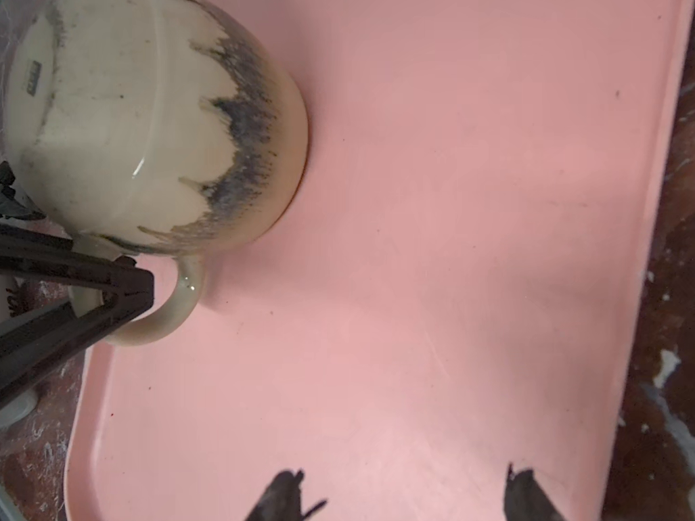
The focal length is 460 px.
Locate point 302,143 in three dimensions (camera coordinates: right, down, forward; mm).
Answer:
(-18, -48, 198)

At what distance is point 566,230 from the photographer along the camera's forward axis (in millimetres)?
136

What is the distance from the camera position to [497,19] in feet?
0.52

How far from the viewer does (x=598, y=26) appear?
13.5 cm

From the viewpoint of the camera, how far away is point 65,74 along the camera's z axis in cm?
16.1

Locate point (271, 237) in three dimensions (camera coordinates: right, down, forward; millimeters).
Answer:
(-34, -11, 219)

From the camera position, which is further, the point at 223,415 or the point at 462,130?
the point at 223,415

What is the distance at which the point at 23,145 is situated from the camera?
17.2 cm

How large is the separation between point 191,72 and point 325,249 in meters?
0.08

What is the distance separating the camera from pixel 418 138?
174mm

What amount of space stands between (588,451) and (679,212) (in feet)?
0.23

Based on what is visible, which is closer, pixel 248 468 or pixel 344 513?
pixel 344 513

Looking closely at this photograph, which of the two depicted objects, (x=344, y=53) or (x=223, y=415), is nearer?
(x=344, y=53)

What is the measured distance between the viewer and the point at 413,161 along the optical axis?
6.86 inches

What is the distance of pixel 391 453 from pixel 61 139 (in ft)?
0.50

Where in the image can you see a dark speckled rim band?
(249, 124)

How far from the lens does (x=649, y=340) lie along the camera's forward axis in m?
0.12

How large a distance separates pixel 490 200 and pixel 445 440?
0.08m
